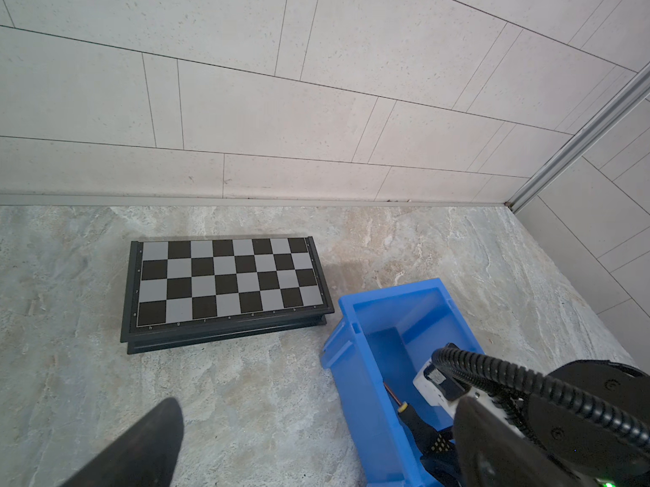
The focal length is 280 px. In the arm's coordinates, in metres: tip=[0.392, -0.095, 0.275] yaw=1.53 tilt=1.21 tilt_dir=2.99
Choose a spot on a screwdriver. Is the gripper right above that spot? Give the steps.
Screwdriver: at (431, 443)
Spot straight below the gripper: (248, 474)
Error right in the picture ≈ 0.162 m
Error up in the picture ≈ 0.020 m
Picture right, in the arm's axes = (cos(yaw), sin(yaw)) = (cos(1.53), sin(1.53)) = (0.041, 0.999)
Picture up, in the arm's axes = (-sin(yaw), cos(yaw)) = (-0.999, 0.041)
Move = error right × picture right + error up × picture up = 0.162 × (0.041, 0.999) + 0.020 × (-0.999, 0.041) = (-0.013, 0.163) m
Target = tip + move = (0.392, -0.095) + (-0.013, 0.163) = (0.379, 0.068) m
Length of the move = √((-0.013)² + 0.163²) = 0.164 m
Lined up (within 0.02 m)? 0.164 ≥ 0.02, so no
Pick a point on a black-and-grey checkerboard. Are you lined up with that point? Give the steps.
Black-and-grey checkerboard: at (202, 279)
Spot straight below the gripper: (248, 474)
Error right in the picture ≈ -0.089 m
Error up in the picture ≈ 0.177 m
Picture right, in the arm's axes = (cos(yaw), sin(yaw)) = (cos(1.53), sin(1.53)) = (0.041, 0.999)
Picture up, in the arm's axes = (-sin(yaw), cos(yaw)) = (-0.999, 0.041)
Move = error right × picture right + error up × picture up = -0.089 × (0.041, 0.999) + 0.177 × (-0.999, 0.041) = (-0.180, -0.082) m
Target = tip + move = (0.392, -0.095) + (-0.180, -0.082) = (0.212, -0.177) m
Length of the move = √((-0.180)² + (-0.082)²) = 0.198 m
Lined up (within 0.02 m)? 0.198 ≥ 0.02, so no
